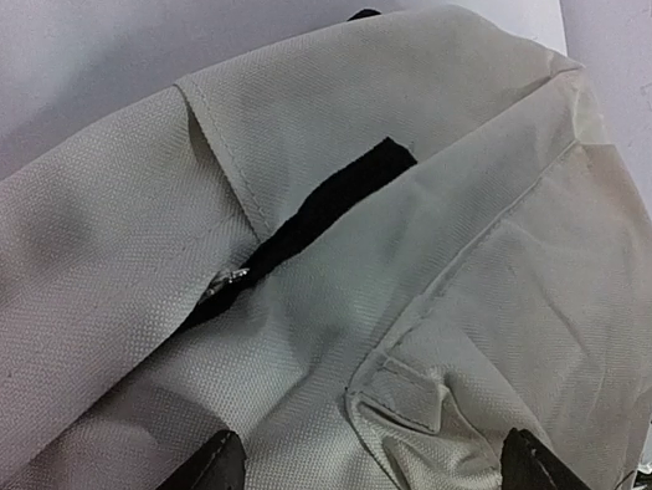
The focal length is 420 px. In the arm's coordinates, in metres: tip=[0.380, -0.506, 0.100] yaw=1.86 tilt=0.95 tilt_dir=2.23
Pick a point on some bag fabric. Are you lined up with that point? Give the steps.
Bag fabric: at (483, 300)
Spot straight below the gripper: (368, 445)
Gap right in the picture ≈ 0.050 m
Gap up in the picture ≈ 0.027 m
Picture right, in the arm's axes = (cos(yaw), sin(yaw)) = (cos(1.86), sin(1.86)) = (-0.285, 0.958)
Picture up, in the arm's axes = (-sin(yaw), cos(yaw)) = (-0.958, -0.285)
Move = gap right × picture right + gap up × picture up = 0.050 × (-0.285, 0.958) + 0.027 × (-0.958, -0.285) = (-0.040, 0.040) m
Goal = tip + move = (0.380, -0.506) + (-0.040, 0.040) = (0.340, -0.466) m
Distance to move = √((-0.040)² + 0.040²) = 0.057 m
Lined up (within 0.02 m)? 0.057 ≥ 0.02, so no
